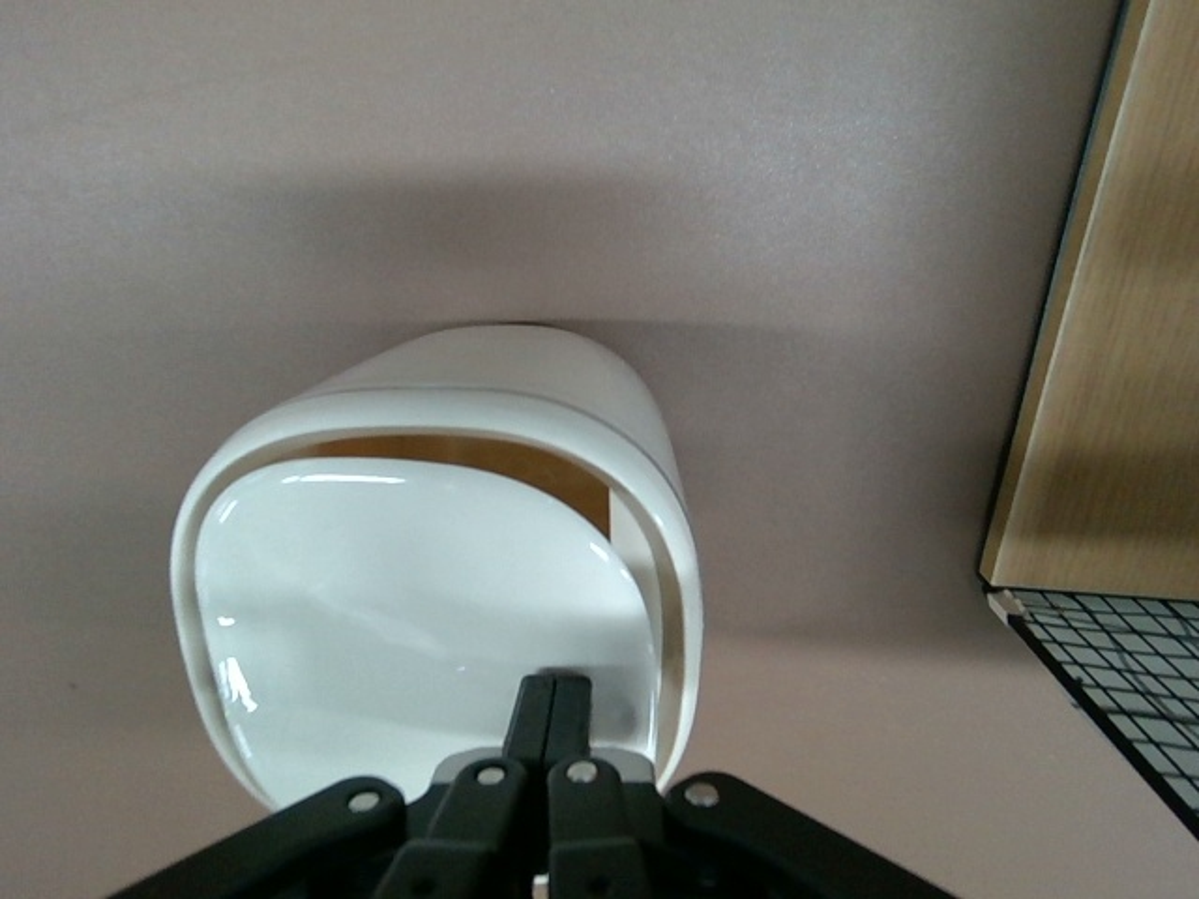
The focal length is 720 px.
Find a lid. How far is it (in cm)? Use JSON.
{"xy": [381, 598], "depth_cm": 15.7}
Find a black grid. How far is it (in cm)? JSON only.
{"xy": [1121, 654], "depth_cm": 26.6}
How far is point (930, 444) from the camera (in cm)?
29.3
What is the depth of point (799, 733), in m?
0.344
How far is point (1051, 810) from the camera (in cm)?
35.4
